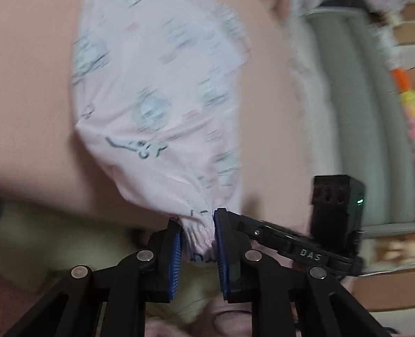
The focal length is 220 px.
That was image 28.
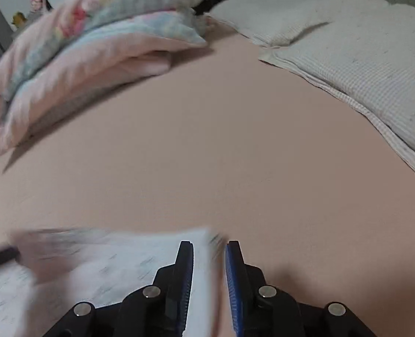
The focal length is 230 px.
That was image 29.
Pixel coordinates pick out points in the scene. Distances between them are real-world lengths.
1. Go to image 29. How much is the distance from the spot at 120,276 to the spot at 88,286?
Around 1.8 inches.
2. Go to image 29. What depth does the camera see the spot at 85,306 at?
Around 2.5 inches.
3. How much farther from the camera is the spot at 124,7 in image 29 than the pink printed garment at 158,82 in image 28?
11.8 inches.
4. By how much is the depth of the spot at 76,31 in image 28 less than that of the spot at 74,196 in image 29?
7.7 inches.
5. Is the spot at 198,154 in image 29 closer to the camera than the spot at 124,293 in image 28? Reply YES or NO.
NO.
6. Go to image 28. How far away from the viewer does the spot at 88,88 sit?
Around 5.3 inches.
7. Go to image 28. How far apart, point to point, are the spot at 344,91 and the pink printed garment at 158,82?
Around 51.9 inches.
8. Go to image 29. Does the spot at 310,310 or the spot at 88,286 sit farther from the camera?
The spot at 88,286.
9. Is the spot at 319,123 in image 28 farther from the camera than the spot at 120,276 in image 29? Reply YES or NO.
YES.
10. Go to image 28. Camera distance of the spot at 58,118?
Around 5.0 inches.
